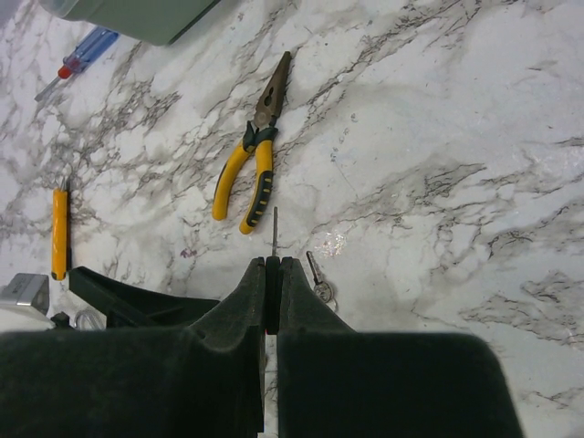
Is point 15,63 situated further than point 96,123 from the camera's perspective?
Yes

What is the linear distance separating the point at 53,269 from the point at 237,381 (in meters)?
0.540

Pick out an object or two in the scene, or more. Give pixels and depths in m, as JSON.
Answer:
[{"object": "key", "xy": [275, 229], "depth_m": 0.316}]

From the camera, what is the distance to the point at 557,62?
0.700ft

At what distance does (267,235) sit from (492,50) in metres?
0.218

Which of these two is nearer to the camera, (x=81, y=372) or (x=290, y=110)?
(x=81, y=372)

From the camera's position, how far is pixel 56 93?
53.2cm

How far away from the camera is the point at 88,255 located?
478 millimetres

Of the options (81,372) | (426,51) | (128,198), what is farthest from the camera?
(128,198)

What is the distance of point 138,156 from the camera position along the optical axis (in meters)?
0.424

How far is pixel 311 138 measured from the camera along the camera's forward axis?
301mm

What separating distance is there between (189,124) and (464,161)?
0.273m

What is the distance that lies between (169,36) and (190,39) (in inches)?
0.92

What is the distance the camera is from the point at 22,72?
59.3 cm

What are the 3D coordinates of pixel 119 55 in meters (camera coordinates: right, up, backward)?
(-0.223, 0.211, -0.448)

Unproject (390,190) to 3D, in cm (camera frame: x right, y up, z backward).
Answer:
(7.1, 2.3, -26.6)

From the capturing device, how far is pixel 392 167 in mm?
265

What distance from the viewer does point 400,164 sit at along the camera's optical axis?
26.2 centimetres
